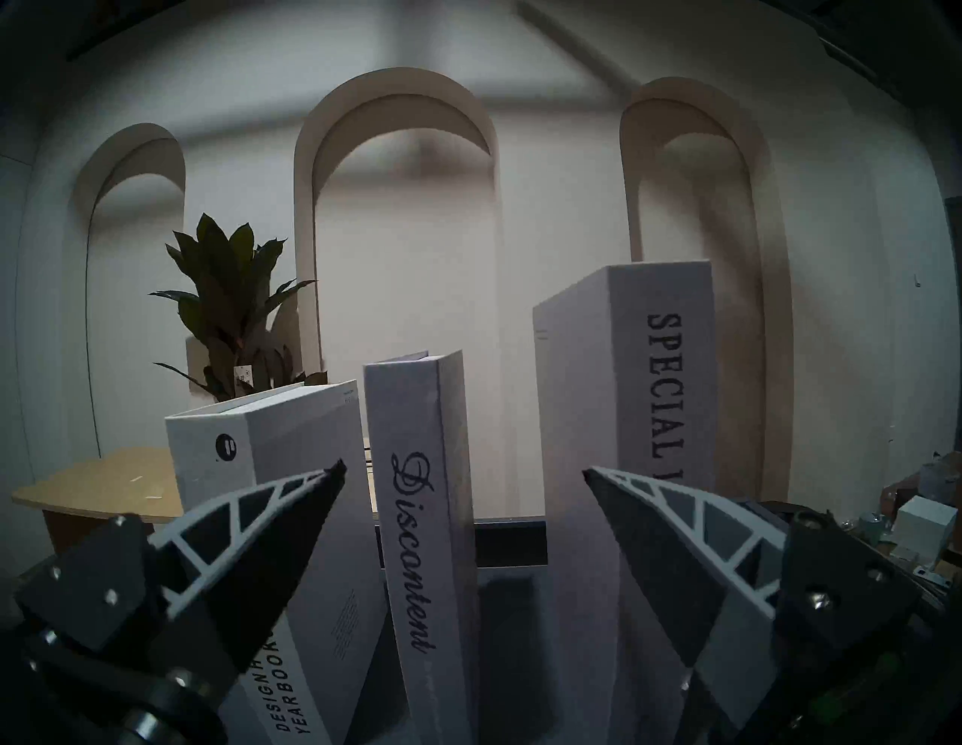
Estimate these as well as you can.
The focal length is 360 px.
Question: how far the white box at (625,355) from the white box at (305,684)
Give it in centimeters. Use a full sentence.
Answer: In the real scene, the white box at (625,355) and the white box at (305,684) are separated by 22.8 centimetres, point to point.

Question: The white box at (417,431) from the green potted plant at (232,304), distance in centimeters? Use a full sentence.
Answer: Going straight from the white box at (417,431) to the green potted plant at (232,304) covers 127.3 centimetres.

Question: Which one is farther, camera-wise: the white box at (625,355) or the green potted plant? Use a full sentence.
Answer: Between the white box at (625,355) and the green potted plant, the greater distance from the camera belongs to the green potted plant.

